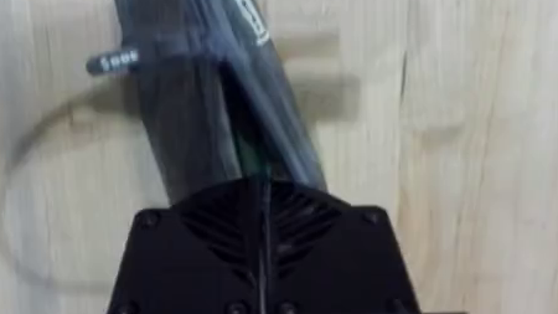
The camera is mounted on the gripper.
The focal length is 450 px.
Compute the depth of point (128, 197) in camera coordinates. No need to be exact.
287 millimetres.

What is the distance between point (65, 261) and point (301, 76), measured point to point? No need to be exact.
194 millimetres.

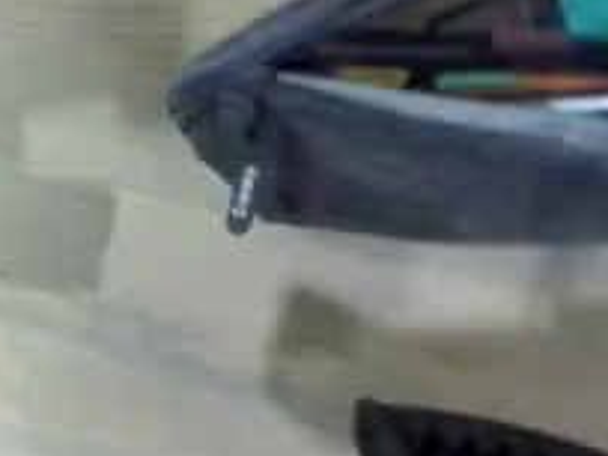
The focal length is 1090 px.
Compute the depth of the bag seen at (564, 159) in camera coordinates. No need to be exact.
308 millimetres.

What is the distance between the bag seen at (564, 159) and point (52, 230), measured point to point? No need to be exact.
214 millimetres.

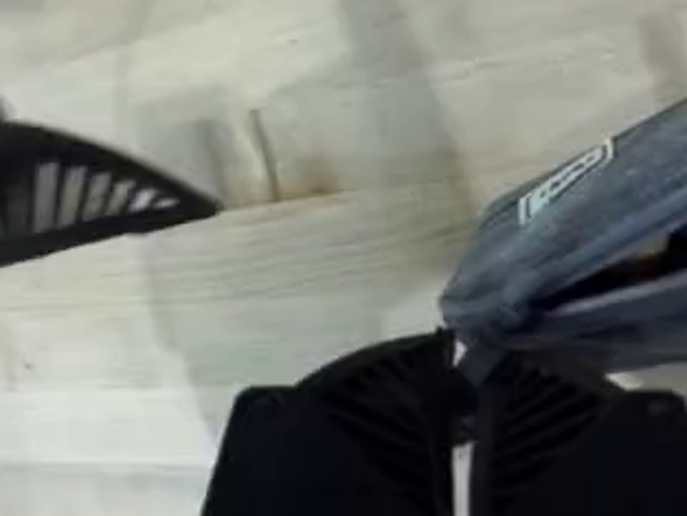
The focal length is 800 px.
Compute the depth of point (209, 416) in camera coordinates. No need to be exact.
453 millimetres.

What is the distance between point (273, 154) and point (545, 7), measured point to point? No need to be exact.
150 millimetres.

